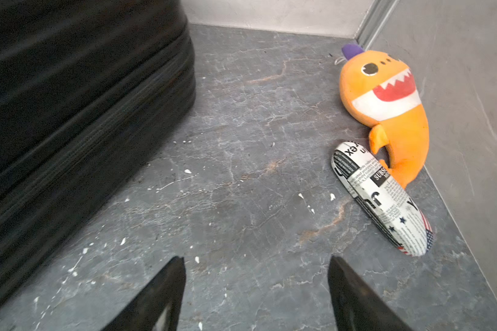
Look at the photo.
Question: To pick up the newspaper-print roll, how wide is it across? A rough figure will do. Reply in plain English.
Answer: That'd be about 6 cm.

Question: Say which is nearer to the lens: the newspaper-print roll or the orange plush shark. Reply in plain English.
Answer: It's the newspaper-print roll.

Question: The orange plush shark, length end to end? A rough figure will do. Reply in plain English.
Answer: 21 cm end to end.

